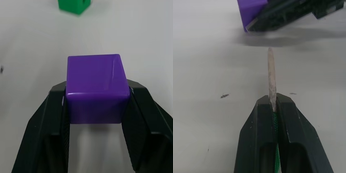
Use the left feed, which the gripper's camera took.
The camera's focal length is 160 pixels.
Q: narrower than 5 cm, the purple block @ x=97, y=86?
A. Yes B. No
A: A
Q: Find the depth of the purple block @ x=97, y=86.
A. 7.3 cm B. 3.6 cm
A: A
